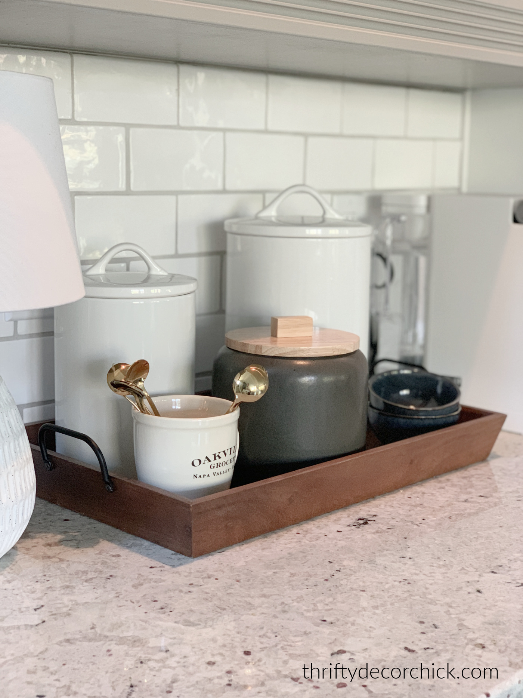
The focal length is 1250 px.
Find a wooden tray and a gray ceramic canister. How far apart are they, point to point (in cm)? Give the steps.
Wooden tray: pixel (263, 496), depth ≈ 113.7 cm
Gray ceramic canister: pixel (296, 409), depth ≈ 117.8 cm
Gap in the image plane ≈ 8.3 cm
Depth gap = 117.8 - 113.7 = 4.1 cm
Total distance = √(gap in the image plane² + depth gap²) = √(8.3² + 4.1²) = 9.3 cm
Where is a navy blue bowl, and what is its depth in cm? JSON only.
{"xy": [407, 424], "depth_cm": 132.6}
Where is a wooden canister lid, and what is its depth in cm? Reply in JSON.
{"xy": [292, 343], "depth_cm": 121.5}
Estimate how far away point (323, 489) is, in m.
1.188
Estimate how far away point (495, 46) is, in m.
1.366
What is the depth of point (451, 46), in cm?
131.4
